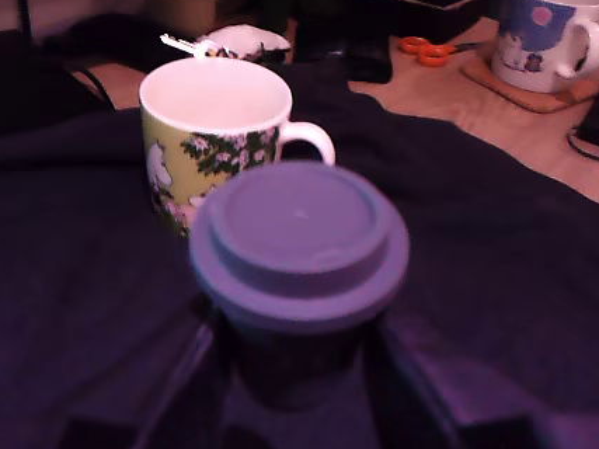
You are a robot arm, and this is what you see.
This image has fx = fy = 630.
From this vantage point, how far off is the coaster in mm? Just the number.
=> 546
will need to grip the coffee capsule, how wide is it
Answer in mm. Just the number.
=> 32
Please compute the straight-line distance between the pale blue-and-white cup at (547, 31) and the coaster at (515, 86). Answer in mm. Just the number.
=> 55
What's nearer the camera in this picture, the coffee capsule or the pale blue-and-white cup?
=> coffee capsule
